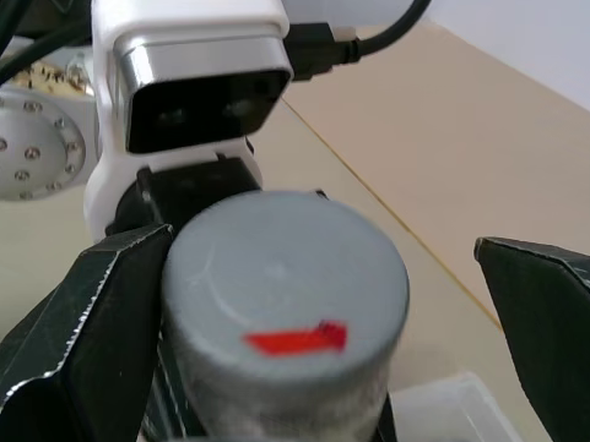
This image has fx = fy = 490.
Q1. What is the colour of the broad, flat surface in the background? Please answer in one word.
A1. Beige

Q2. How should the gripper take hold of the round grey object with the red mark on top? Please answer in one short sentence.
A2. Centre the jaws on either side of it and close them gently.

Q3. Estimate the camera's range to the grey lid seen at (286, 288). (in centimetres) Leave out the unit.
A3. 8.5

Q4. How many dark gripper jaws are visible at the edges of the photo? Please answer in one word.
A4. Two

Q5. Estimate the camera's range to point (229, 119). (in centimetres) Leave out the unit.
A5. 13.7

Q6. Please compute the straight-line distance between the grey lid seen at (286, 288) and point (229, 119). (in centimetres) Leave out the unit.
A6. 6.8

